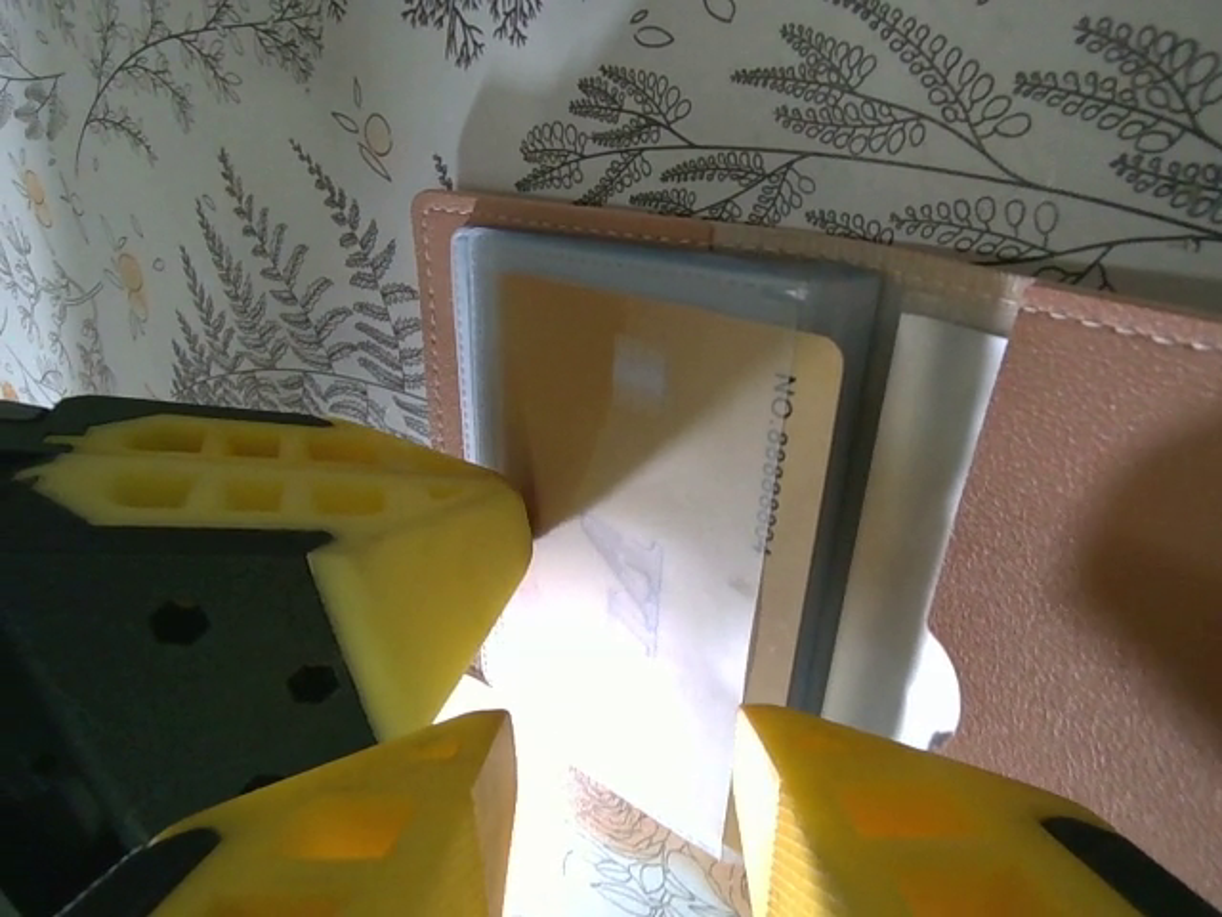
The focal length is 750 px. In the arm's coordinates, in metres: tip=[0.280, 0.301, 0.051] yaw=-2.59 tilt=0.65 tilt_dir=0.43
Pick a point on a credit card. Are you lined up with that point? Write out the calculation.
Credit card: at (659, 480)
Going straight down, the gripper lands at: (716, 653)
Offset right in the image ~ -0.010 m
Offset up in the image ~ 0.025 m
Image right, in the arm's axes = (cos(yaw), sin(yaw)) = (cos(-2.59), sin(-2.59)) = (-0.852, -0.524)
Image up, in the arm's axes = (-sin(yaw), cos(yaw)) = (0.524, -0.852)
Move = offset right * image right + offset up * image up = -0.010 * (-0.852, -0.524) + 0.025 * (0.524, -0.852) = (0.022, -0.016) m
Goal = tip + move = (0.280, 0.301) + (0.022, -0.016) = (0.302, 0.285) m
Distance to move = sqrt(0.022**2 + (-0.016)**2) = 0.027 m
Lined up (within 0.02 m)? 0.027 >= 0.02, so no
